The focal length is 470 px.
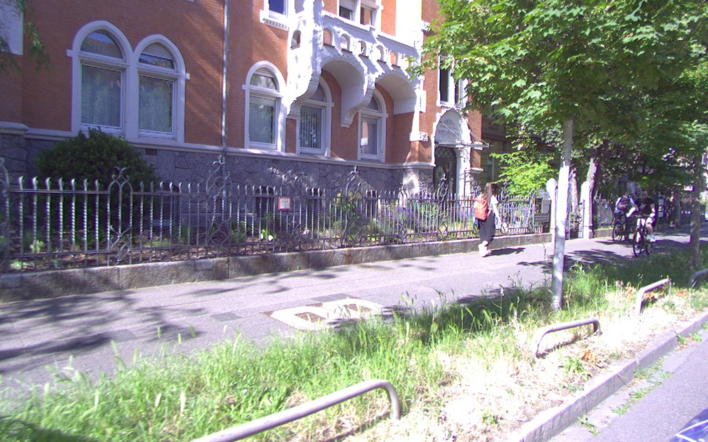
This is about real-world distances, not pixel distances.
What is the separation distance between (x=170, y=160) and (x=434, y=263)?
24.5 feet

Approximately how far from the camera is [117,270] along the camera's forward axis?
5.94 meters

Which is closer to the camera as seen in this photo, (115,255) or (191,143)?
(115,255)

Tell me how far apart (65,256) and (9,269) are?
99 cm

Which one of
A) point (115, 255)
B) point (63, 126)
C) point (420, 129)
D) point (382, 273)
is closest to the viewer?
point (115, 255)

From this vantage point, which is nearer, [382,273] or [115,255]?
[115,255]

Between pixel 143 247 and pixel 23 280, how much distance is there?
2.45 metres

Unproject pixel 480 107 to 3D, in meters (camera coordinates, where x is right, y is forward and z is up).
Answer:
(1.83, 7.02, 1.59)

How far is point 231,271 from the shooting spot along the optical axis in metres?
7.18

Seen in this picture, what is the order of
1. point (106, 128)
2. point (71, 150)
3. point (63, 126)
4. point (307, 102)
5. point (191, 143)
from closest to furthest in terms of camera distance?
point (71, 150), point (63, 126), point (106, 128), point (191, 143), point (307, 102)

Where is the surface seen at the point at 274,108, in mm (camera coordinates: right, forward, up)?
(-2631, 15306, 3580)

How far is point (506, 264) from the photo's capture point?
32.8 ft

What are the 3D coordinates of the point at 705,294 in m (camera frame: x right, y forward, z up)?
(5.37, 7.84, -1.08)

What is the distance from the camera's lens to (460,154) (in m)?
20.6

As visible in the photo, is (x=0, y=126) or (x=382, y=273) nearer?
(x=382, y=273)

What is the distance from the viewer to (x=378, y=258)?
9548 mm

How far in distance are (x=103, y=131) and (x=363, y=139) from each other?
9.70m

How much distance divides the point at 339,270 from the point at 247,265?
64.5 inches

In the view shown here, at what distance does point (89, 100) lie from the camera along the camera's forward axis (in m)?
11.3

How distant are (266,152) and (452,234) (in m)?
6.17

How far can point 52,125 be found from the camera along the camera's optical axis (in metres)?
10.3

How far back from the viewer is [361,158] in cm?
1752

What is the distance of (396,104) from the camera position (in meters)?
18.8
